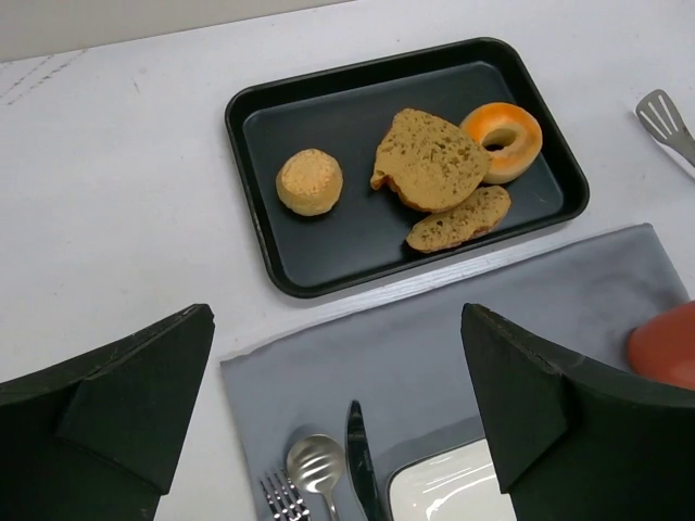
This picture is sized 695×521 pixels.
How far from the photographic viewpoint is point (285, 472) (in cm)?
35.2

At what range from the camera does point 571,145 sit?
1.572 feet

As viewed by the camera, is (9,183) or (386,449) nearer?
(386,449)

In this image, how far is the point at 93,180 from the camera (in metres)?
0.43

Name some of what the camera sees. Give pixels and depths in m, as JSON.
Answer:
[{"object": "small round bun", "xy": [310, 181], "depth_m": 0.403}, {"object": "half-slice", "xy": [462, 217], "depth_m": 0.407}, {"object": "larger slice", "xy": [429, 161], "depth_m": 0.416}, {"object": "glazed donut", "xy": [502, 139], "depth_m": 0.448}, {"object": "black tray", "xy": [326, 255], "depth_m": 0.421}]

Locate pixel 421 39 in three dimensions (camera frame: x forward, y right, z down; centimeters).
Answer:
(51.3, 8.7, -27.6)

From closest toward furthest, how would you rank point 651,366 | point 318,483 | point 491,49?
point 318,483 → point 651,366 → point 491,49

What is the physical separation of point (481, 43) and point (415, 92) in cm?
9.9

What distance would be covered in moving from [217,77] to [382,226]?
0.843 ft

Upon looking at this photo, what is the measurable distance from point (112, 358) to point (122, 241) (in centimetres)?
36.4

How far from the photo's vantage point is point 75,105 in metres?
0.46

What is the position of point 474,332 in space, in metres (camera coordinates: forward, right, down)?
(0.139, 0.040, 0.022)

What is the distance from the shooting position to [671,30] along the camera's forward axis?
543mm

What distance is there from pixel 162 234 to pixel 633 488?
42.9 centimetres

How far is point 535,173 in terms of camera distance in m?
0.46

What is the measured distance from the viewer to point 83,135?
0.45 meters

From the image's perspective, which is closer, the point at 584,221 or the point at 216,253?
the point at 216,253

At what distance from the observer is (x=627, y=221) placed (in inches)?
17.83
